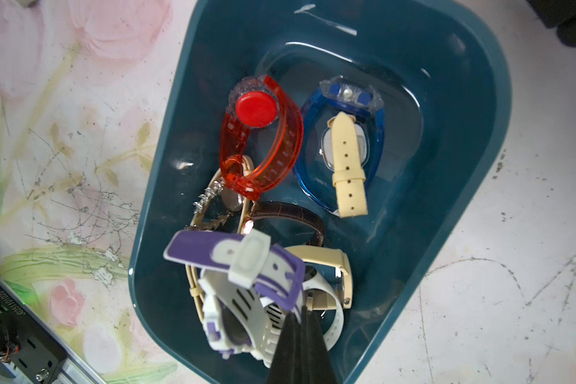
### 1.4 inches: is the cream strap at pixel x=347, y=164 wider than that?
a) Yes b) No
b

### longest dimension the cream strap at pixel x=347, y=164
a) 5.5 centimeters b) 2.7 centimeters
a

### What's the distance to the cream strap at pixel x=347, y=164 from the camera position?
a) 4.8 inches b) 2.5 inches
a

